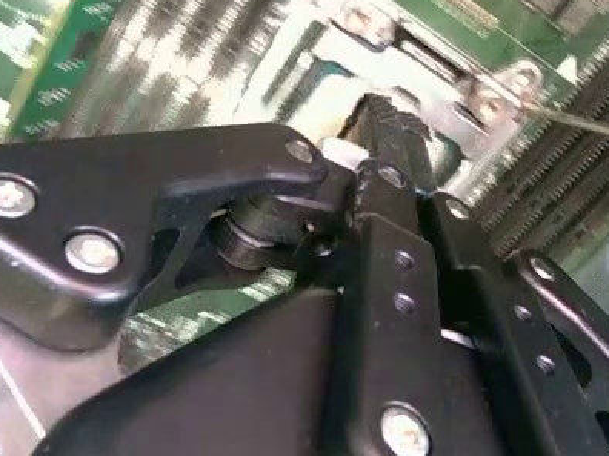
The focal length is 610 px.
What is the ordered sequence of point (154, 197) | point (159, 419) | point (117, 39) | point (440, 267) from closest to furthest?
point (159, 419), point (154, 197), point (440, 267), point (117, 39)

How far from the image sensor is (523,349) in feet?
0.278

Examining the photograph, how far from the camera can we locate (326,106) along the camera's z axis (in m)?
0.172

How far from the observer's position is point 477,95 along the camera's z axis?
0.170 meters

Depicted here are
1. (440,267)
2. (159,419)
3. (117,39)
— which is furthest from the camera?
(117,39)

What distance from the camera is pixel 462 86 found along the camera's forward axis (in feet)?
0.565

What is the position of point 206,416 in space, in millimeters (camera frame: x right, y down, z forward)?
(-10, 19, 63)

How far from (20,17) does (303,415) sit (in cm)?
15.0

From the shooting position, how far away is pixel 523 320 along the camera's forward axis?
0.093m

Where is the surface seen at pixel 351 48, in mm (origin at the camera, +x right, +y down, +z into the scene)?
(13, -49, 163)

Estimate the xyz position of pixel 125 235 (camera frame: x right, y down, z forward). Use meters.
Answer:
(-0.021, 0.001, 0.075)

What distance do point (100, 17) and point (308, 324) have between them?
0.363ft

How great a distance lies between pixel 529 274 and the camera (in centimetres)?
11.3

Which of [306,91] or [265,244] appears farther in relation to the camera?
[306,91]

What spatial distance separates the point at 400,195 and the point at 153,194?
0.054 meters

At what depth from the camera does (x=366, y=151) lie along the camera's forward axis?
146 millimetres

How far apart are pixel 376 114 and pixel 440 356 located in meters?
0.088

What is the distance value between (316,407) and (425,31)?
12.2cm

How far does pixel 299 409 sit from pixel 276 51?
122 millimetres

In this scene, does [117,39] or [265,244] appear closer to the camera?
[265,244]

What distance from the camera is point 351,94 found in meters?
0.170

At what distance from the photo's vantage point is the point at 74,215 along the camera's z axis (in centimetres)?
7.3

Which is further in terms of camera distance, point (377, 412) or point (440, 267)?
point (440, 267)
